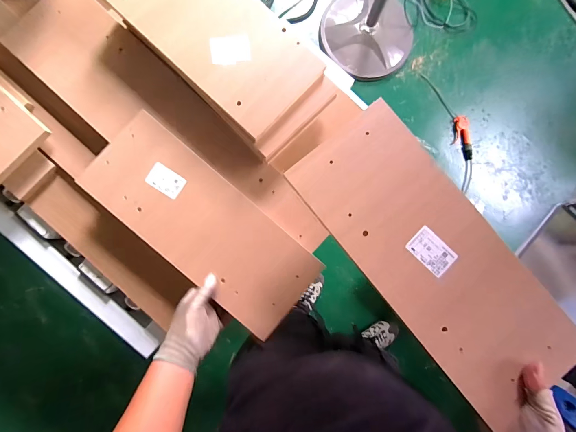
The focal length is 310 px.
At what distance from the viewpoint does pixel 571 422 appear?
0.479 metres

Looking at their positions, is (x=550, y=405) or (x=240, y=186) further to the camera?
(x=240, y=186)

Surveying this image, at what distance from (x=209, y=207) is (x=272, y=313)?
0.721 feet

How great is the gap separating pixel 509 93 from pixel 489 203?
0.543 meters

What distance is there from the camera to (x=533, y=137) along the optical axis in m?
1.471

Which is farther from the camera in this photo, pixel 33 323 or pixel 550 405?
pixel 33 323

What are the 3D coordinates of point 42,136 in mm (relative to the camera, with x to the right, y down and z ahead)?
(-444, -144, 586)

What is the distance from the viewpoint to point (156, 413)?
38.5cm

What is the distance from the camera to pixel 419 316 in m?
0.396

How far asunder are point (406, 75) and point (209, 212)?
4.270ft

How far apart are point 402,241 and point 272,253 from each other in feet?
0.788

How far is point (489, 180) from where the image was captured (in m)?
1.427

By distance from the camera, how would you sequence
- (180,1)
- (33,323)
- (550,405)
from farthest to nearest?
(33,323) → (180,1) → (550,405)

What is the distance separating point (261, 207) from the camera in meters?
0.582

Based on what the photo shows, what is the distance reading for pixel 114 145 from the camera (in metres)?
0.563

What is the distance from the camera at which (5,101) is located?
1.910ft

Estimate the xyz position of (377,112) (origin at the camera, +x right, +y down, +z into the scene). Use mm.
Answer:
(123, -140, 424)

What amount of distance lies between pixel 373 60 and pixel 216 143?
43.07 inches

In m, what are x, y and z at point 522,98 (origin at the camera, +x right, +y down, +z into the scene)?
(1.132, -0.563, 1.466)

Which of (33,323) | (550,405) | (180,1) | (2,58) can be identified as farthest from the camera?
(33,323)

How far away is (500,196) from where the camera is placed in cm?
142.8

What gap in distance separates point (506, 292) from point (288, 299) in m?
0.331

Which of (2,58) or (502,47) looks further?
(502,47)
